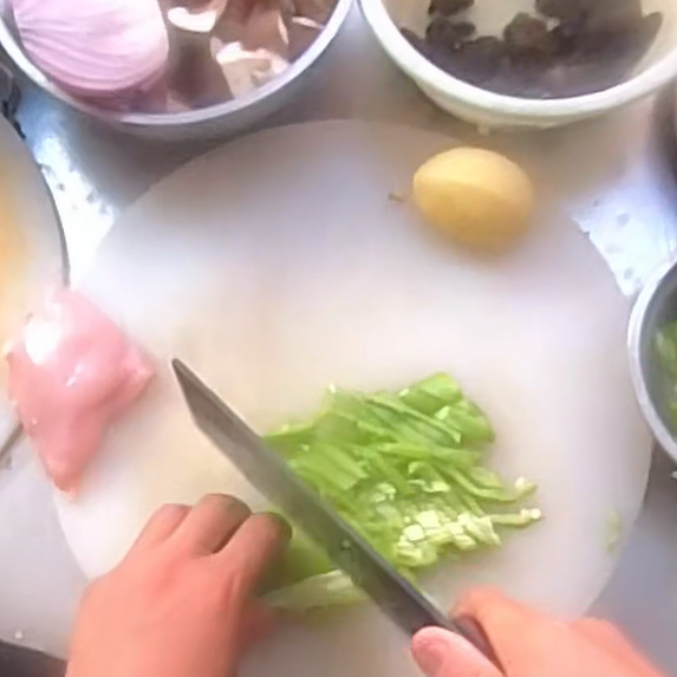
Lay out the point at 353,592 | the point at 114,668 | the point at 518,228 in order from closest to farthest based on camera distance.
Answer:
the point at 114,668, the point at 353,592, the point at 518,228

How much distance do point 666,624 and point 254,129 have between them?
0.401 meters

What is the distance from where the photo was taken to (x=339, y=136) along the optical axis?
0.600 meters

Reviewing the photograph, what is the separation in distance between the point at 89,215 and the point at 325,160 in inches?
6.48

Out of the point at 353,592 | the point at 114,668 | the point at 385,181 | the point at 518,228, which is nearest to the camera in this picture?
the point at 114,668

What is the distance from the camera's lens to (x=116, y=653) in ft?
1.331

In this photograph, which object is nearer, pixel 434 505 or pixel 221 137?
pixel 434 505

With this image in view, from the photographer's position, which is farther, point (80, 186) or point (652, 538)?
point (80, 186)

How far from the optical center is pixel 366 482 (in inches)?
20.67

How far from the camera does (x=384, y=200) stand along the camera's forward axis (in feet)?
1.945

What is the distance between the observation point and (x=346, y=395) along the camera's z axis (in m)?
0.541

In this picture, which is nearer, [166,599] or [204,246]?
[166,599]

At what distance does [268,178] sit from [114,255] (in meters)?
0.116

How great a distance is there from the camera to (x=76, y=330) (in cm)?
53.3

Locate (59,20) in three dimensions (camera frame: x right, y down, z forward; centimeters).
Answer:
(-16.1, -18.3, 50.2)

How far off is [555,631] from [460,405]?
0.193 metres

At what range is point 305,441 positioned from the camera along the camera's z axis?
531 mm

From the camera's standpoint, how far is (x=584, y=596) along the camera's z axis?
527 millimetres

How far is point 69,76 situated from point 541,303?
32.3cm

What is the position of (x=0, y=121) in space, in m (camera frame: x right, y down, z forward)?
(-0.235, -0.151, 0.599)

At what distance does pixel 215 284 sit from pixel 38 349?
12.0 cm

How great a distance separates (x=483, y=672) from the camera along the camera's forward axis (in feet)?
1.168

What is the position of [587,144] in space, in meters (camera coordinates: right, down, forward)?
(0.167, -0.130, 0.610)
